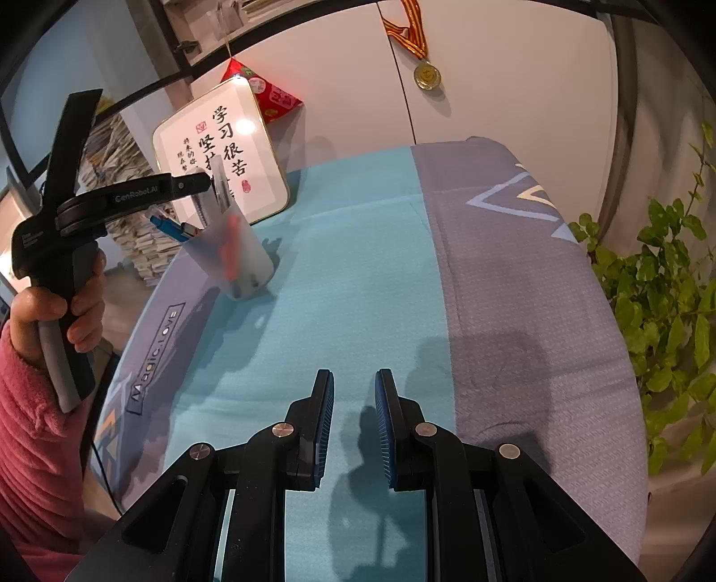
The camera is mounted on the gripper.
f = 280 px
Input: Depth reading at the point at 395,314, in cm?
Output: 21.9 cm.
Input: Please compute the straight-line distance between the point at 450,480 and the point at 537,257. I need it in cm.
Output: 22.7 cm.
Input: Which of the two, the point at 450,480 or the point at 412,258, is further from the camera?
Output: The point at 412,258.
Input: I need the depth offset of the point at 417,132 relative to the point at 327,328, please. I need it in cm.
Output: 30.0 cm.
Input: Given 22 cm, is the point at 421,172 nearer the camera than that?
Output: No.
Input: the depth at the point at 537,257, in cm?
Output: 21.0 cm.
Input: Distance between the point at 412,258 and the point at 395,314 please
I need it in cm.
Output: 6.4 cm.
